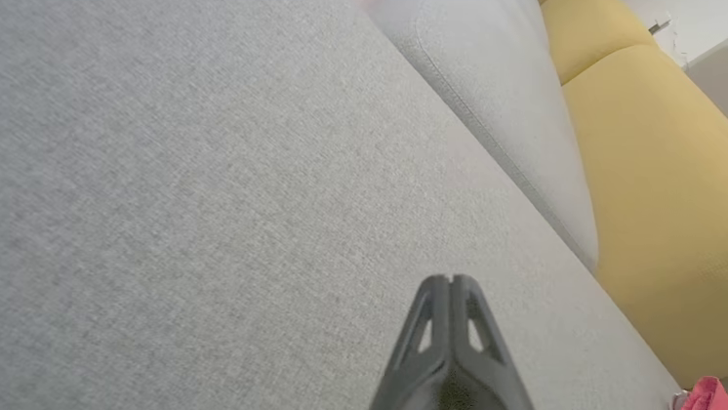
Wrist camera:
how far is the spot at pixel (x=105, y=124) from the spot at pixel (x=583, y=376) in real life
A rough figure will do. about 14 inches
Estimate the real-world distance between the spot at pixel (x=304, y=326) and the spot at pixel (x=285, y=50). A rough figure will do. about 7 inches
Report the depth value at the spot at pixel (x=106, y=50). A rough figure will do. about 9 inches
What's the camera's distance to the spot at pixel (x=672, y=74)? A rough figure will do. about 49 inches
